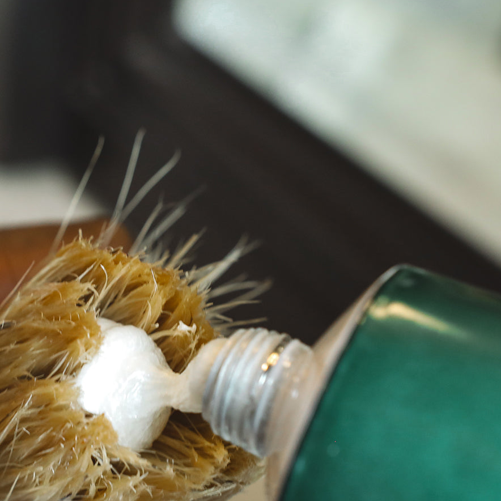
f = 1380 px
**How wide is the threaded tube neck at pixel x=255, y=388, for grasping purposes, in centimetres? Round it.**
2 centimetres

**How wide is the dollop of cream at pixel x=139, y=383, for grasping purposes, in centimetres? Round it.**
2 centimetres

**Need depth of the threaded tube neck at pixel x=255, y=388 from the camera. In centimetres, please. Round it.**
21 centimetres

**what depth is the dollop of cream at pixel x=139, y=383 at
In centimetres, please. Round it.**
22 centimetres

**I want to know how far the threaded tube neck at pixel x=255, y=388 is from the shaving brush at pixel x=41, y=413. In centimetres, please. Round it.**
4 centimetres

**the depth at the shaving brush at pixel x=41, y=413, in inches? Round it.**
9 inches

